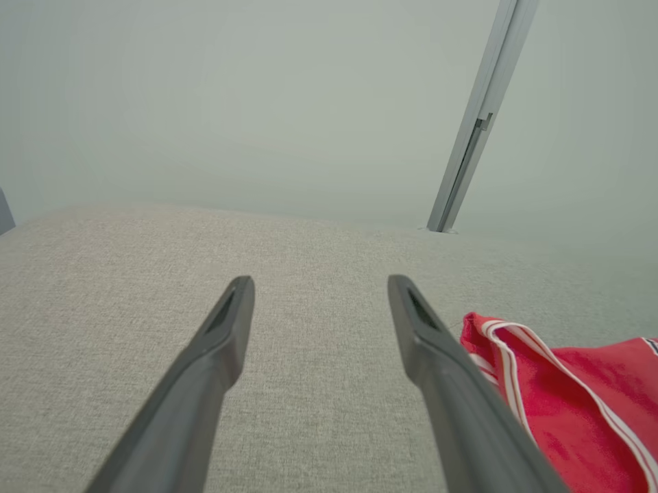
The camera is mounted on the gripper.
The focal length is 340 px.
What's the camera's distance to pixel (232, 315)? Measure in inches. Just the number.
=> 3.3
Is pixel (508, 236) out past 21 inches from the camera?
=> yes
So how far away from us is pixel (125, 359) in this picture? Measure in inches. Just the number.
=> 8.5
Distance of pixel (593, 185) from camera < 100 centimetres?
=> yes
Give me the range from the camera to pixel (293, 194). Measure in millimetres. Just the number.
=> 745
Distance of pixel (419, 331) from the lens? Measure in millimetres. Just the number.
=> 79
